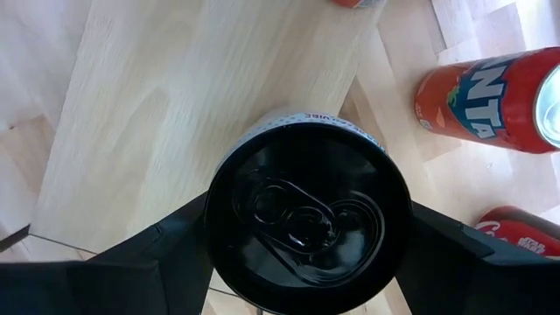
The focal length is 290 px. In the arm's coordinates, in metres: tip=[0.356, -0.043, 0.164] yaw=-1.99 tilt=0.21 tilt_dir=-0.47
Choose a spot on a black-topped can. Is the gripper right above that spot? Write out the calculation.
Black-topped can: at (308, 211)
Spot straight below the gripper: (305, 204)
Error right in the picture ≈ -0.003 m
Error up in the picture ≈ 0.007 m (measured in the arm's xy plane; from this camera angle, the point appears below the landing spot)
Picture right, in the arm's axes = (cos(yaw), sin(yaw)) = (cos(-1.99), sin(-1.99)) = (-0.407, -0.913)
Picture up, in the arm's axes = (-sin(yaw), cos(yaw)) = (0.913, -0.407)
Move = error right · picture right + error up · picture up = -0.003 · (-0.407, -0.913) + 0.007 · (0.913, -0.407) = (0.008, 0.000) m
Goal = tip + move = (0.356, -0.043) + (0.008, 0.000) = (0.364, -0.043) m
Length of the move = √(0.008² + 0.000²) = 0.008 m
Lined up (within 0.02 m)? 0.008 < 0.02, so yes
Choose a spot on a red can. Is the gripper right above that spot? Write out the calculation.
Red can: at (486, 101)
Spot straight below the gripper: (305, 204)
Error right in the picture ≈ 0.125 m
Error up in the picture ≈ 0.043 m
Picture right, in the arm's axes = (cos(yaw), sin(yaw)) = (cos(-1.99), sin(-1.99)) = (-0.407, -0.913)
Picture up, in the arm's axes = (-sin(yaw), cos(yaw)) = (0.913, -0.407)
Move = error right · picture right + error up · picture up = 0.125 · (-0.407, -0.913) + 0.043 · (0.913, -0.407) = (-0.012, -0.132) m
Goal = tip + move = (0.356, -0.043) + (-0.012, -0.132) = (0.344, -0.175) m
Length of the move = √((-0.012)² + (-0.132)²) = 0.133 m
Lined up (within 0.02 m)? 0.133 ≥ 0.02, so no
